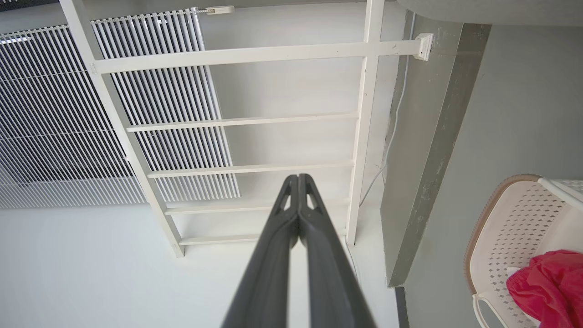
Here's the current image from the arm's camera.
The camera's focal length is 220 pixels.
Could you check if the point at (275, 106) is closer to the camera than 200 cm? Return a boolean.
True
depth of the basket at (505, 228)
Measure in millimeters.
The basket at (505, 228) sits about 406 mm away.
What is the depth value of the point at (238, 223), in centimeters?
Roughly 112.9 cm.
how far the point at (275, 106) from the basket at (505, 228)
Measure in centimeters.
86.2 cm or so.
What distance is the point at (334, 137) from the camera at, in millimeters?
Approximately 1091 mm.
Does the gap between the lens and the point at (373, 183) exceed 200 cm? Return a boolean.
False
